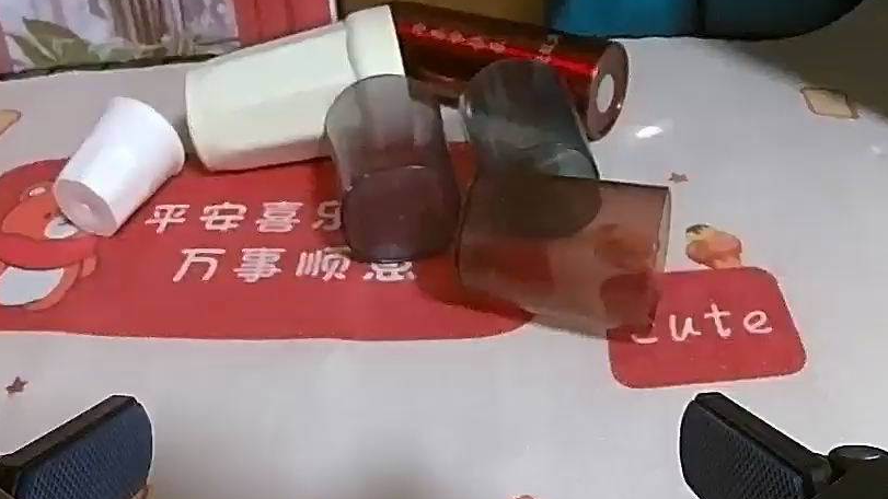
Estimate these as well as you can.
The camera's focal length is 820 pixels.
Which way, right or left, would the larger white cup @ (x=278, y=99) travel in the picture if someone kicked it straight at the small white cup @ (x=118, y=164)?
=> Left.
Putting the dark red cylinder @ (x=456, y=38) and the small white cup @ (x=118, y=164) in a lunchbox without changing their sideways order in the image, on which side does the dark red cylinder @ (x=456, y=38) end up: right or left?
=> Right.
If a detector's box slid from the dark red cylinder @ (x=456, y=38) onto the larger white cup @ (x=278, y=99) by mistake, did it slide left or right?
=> Left.
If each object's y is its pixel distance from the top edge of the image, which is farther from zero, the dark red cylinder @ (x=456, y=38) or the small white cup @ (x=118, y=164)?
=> The small white cup.
